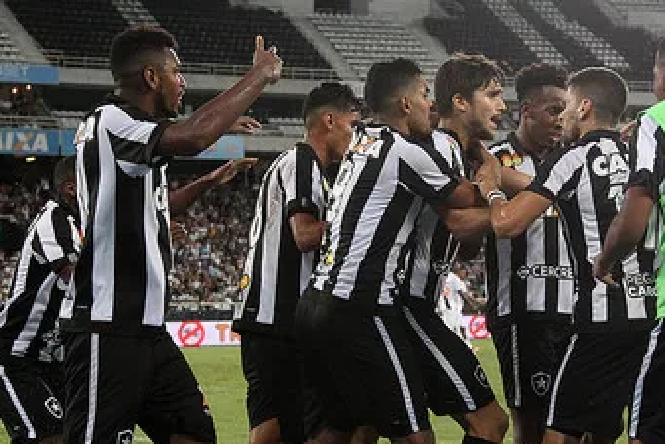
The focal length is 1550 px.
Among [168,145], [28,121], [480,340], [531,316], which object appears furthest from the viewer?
[28,121]

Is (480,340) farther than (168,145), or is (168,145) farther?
(480,340)

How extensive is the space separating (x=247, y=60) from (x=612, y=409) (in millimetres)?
42449

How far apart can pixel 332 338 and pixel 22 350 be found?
220 cm

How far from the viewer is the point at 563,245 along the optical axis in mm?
7262

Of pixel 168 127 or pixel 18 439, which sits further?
pixel 18 439

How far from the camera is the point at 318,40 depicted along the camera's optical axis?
168 feet

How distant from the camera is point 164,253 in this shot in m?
6.09

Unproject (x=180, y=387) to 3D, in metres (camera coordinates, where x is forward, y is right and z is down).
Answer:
(5.96, -0.58, 0.63)

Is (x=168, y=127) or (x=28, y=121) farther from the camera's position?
(x=28, y=121)

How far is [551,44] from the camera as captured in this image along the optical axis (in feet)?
175

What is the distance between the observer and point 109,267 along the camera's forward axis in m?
5.90

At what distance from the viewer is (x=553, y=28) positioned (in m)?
54.4

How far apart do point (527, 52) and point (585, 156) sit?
46.6 metres

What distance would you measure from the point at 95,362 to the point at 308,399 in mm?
1568

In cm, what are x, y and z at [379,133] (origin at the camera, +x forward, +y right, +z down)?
(667, 20, -38)

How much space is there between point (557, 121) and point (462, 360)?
1465 millimetres

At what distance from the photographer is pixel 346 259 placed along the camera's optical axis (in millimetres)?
6671

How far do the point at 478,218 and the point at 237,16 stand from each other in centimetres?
4527

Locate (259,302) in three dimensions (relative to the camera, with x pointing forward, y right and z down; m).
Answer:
(7.39, -0.35, 0.38)

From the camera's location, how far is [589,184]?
263 inches

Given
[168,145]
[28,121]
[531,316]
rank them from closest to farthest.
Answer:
[168,145], [531,316], [28,121]

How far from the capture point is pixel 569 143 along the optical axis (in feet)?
23.1
